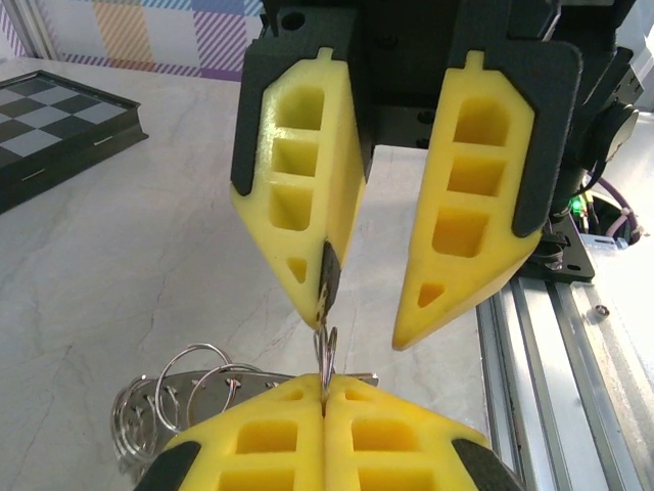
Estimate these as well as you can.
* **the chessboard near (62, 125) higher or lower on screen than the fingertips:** Higher
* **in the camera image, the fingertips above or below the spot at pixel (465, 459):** Above
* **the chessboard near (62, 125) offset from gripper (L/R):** Left by 269 mm
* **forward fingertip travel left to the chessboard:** 360 mm
